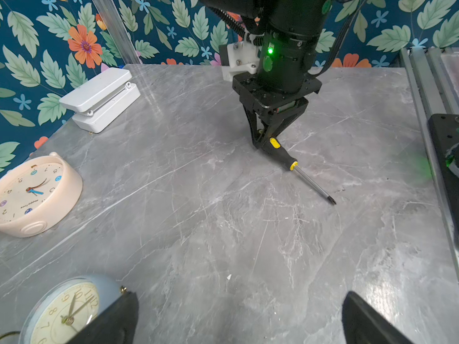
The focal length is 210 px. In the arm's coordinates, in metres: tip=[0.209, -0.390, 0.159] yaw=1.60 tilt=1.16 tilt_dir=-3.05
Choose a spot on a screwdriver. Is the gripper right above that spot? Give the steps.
Screwdriver: at (276, 151)
Spot straight below the gripper: (262, 337)
Error right in the image ≈ 0.039 m
Error up in the image ≈ 0.209 m
Image right, in the arm's axes = (cos(yaw), sin(yaw)) = (cos(1.60), sin(1.60)) = (-0.029, 1.000)
Image up, in the arm's axes = (-sin(yaw), cos(yaw)) = (-1.000, -0.029)
Move = error right * image right + error up * image up = 0.039 * (-0.029, 1.000) + 0.209 * (-1.000, -0.029) = (-0.210, 0.033) m
New position = tip + move = (0.209, -0.390) + (-0.210, 0.033) = (-0.001, -0.357) m
Length of the move = sqrt((-0.210)^2 + 0.033^2) = 0.213 m
Lined up (within 0.02 m)? 0.213 >= 0.02, so no
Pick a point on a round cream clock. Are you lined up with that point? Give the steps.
Round cream clock: at (33, 196)
Spot straight below the gripper: (262, 337)
Error right in the image ≈ -0.329 m
Error up in the image ≈ 0.170 m
Image right, in the arm's axes = (cos(yaw), sin(yaw)) = (cos(1.60), sin(1.60)) = (-0.029, 1.000)
Image up, in the arm's axes = (-sin(yaw), cos(yaw)) = (-1.000, -0.029)
Move = error right * image right + error up * image up = -0.329 * (-0.029, 1.000) + 0.170 * (-1.000, -0.029) = (-0.160, -0.334) m
New position = tip + move = (0.209, -0.390) + (-0.160, -0.334) = (0.049, -0.724) m
Length of the move = sqrt((-0.160)^2 + (-0.334)^2) = 0.370 m
Lined up (within 0.02 m)? 0.370 >= 0.02, so no
